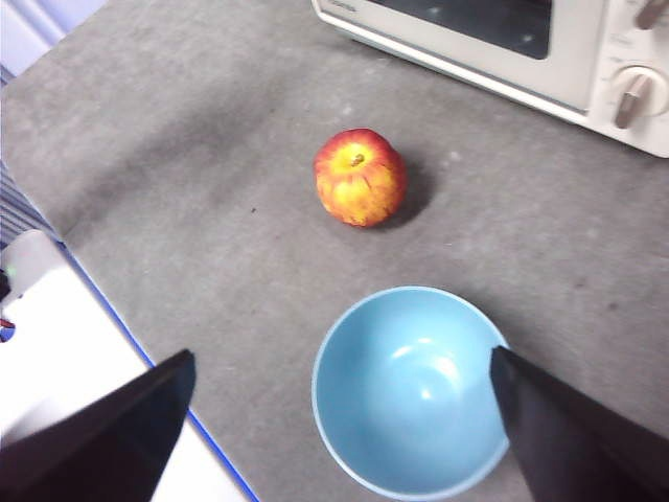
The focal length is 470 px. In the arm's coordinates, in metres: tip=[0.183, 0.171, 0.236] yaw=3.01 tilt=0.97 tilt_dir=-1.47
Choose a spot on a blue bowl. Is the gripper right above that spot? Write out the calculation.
Blue bowl: at (408, 412)
Where the gripper would land: (443, 464)
Error right in the picture ≈ -0.022 m
Error up in the picture ≈ 0.033 m
Picture right, in the arm's axes = (cos(yaw), sin(yaw)) = (cos(3.01), sin(3.01)) = (-0.991, 0.131)
Picture up, in the arm's axes = (-sin(yaw), cos(yaw)) = (-0.131, -0.991)
Move = error right · picture right + error up · picture up = -0.022 · (-0.991, 0.131) + 0.033 · (-0.131, -0.991) = (0.017, -0.036) m
Target = tip + move = (0.183, 0.171) + (0.017, -0.036) = (0.200, 0.135) m
Length of the move = √(0.017² + (-0.036)²) = 0.040 m
Lined up (within 0.02 m)? 0.040 ≥ 0.02, so no
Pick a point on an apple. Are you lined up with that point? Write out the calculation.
Apple: at (359, 169)
Where the gripper would land: (443, 464)
Error right in the picture ≈ -0.035 m
Error up in the picture ≈ 0.196 m
Picture right, in the arm's axes = (cos(yaw), sin(yaw)) = (cos(3.01), sin(3.01)) = (-0.991, 0.131)
Picture up, in the arm's axes = (-sin(yaw), cos(yaw)) = (-0.131, -0.991)
Move = error right · picture right + error up · picture up = -0.035 · (-0.991, 0.131) + 0.196 · (-0.131, -0.991) = (0.009, -0.199) m
Target = tip + move = (0.183, 0.171) + (0.009, -0.199) = (0.192, -0.028) m
Length of the move = √(0.009² + (-0.199)²) = 0.199 m
Lined up (within 0.02 m)? 0.199 ≥ 0.02, so no
